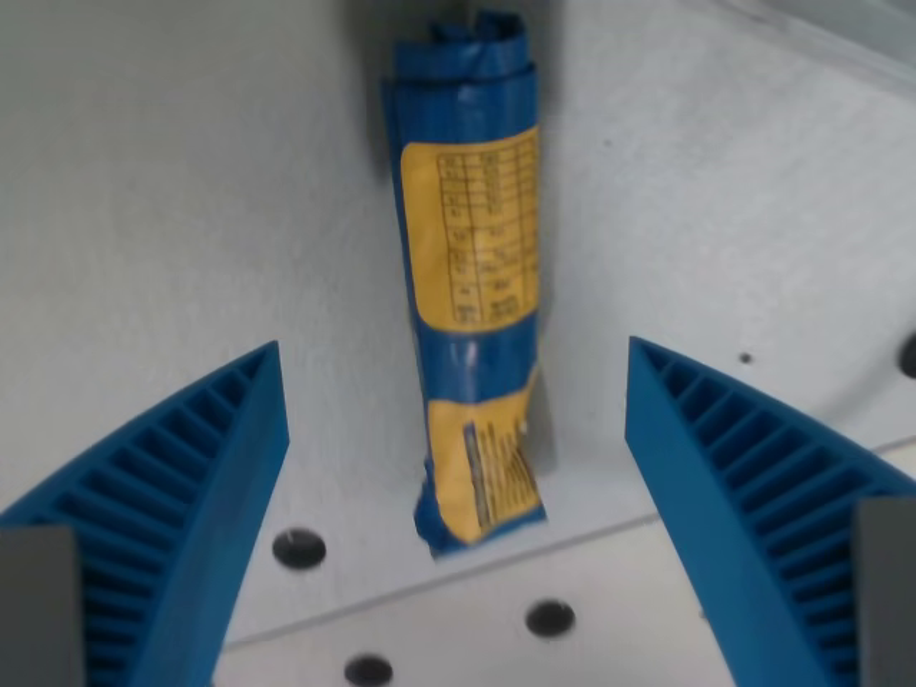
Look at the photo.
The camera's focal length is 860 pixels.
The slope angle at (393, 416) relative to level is 0 degrees.
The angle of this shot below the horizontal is 63 degrees.
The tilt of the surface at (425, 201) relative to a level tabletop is 40 degrees.
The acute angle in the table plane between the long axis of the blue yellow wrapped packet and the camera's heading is 1 degree.
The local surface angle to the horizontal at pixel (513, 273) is 30 degrees.
